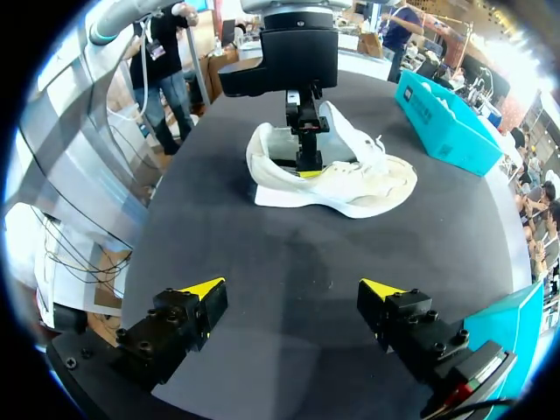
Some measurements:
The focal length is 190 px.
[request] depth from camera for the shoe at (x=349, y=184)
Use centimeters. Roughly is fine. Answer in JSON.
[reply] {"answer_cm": 25}
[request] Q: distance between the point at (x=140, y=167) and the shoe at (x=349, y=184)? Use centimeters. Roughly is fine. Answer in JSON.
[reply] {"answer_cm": 130}
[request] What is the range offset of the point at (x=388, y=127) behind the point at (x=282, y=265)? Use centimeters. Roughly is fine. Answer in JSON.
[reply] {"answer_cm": 17}
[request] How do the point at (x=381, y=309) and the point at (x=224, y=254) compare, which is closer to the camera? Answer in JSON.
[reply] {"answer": "point at (x=381, y=309)"}
